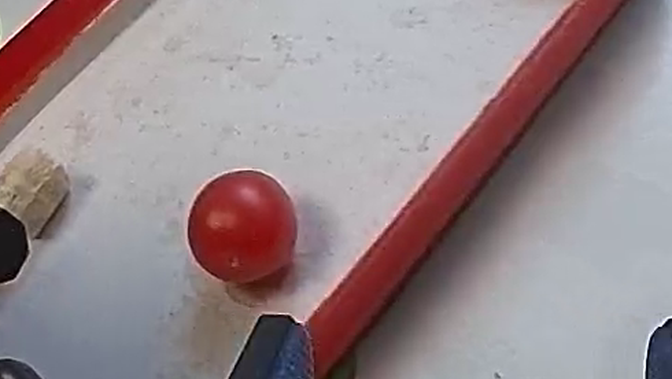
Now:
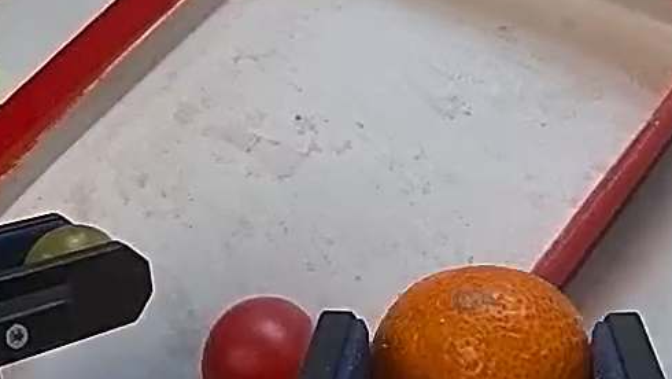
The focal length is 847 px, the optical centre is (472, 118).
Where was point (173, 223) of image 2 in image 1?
[165, 134]
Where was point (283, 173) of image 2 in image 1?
[261, 84]
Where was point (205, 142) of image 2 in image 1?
[191, 65]
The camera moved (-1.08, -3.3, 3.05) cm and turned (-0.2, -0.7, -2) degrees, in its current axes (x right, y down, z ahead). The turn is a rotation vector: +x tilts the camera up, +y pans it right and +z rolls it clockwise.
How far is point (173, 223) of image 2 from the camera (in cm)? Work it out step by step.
Match in image 1: (165, 134)
Lens distortion: too large to triangulate
Depth ≈ 26.0 cm
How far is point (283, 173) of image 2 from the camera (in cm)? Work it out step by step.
Match in image 1: (261, 84)
Lens distortion: small
Without the rotation = (261, 84) rotated by (0.2, 0.7, 2) degrees = (273, 74)
Disparity in y = 74 - 173 = -99 px
Pixels from centre = 74 - 118 = -44 px
Depth = (focal length · move down - pixels from centre · move ahead) / disparity = (847 · (-3.3) - (-44) · 3.05) / (-99) = (-2795.1 - (-134.2)) / (-99) = -2660.9 / (-99) = 26.9 cm
